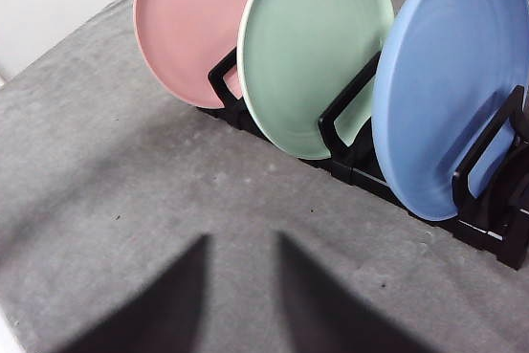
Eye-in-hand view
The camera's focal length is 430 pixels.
How should I move — left/right, up/down — so the gripper aims at the green plate located at (317, 17)?
A) left by 73mm / up by 35mm B) right by 73mm / down by 35mm C) right by 73mm / up by 35mm D) left by 73mm / down by 35mm
Answer: C
In image terms, is the blue plate located at (455, 57) left of the end effector?
A) Yes B) No
Answer: B
Left/right offset of the rack located at (495, 221) with respect to the end effector?
A) left by 198mm B) right by 198mm
Answer: B
With 100mm more along my pointing direction, would I still be short of the rack located at (495, 221)?
A) Yes B) No
Answer: A
how much further forward from the jaw tips to the blue plate located at (455, 57)
A) 410mm B) 239mm
Answer: B
